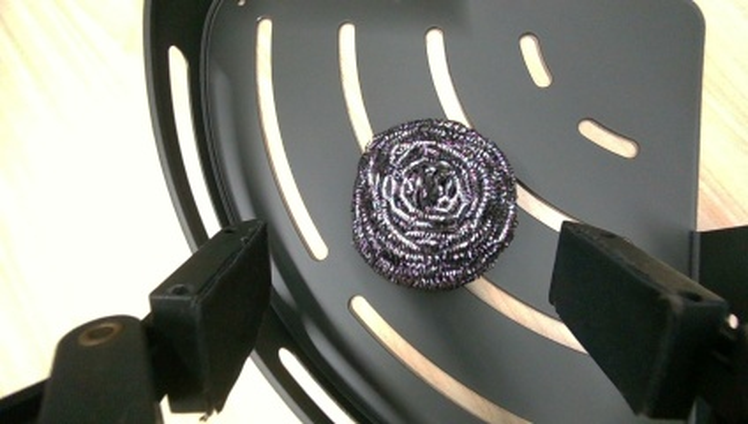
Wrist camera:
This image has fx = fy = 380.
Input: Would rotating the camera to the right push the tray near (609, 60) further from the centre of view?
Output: no
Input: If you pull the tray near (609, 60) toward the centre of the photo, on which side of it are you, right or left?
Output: left
